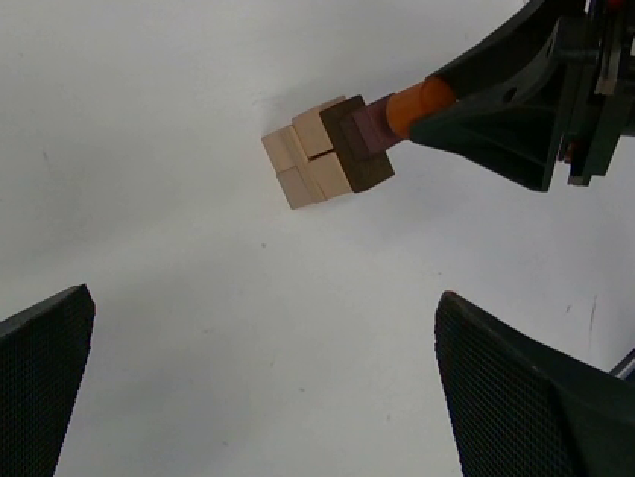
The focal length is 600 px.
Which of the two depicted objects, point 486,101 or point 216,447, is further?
point 216,447

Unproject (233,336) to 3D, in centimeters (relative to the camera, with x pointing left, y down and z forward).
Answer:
(6.0, 7.0, 42.2)

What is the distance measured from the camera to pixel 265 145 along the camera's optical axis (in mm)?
456

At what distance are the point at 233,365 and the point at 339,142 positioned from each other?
0.17m

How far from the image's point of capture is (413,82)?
0.56m

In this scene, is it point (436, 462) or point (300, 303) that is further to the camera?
point (436, 462)

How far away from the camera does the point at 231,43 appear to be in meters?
0.45

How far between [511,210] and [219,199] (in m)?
0.33

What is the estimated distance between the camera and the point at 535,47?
30.5cm

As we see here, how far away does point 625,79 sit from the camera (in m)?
0.24

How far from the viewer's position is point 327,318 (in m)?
0.47

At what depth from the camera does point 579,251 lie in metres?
0.68

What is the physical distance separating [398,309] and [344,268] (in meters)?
0.07

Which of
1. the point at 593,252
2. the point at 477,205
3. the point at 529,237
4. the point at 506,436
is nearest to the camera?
the point at 506,436

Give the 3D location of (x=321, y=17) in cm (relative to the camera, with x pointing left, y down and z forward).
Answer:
(-0.3, -18.9, 50.6)

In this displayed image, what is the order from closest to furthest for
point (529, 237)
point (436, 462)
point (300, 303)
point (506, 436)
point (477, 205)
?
1. point (506, 436)
2. point (300, 303)
3. point (436, 462)
4. point (477, 205)
5. point (529, 237)

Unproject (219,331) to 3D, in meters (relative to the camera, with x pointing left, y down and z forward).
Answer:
(0.069, 0.066, 0.416)

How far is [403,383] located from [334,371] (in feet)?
0.24

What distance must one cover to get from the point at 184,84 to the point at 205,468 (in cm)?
26.9

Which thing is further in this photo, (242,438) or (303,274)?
(303,274)

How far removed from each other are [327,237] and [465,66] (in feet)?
0.63

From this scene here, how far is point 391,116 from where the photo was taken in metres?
0.36

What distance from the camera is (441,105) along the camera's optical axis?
336 mm
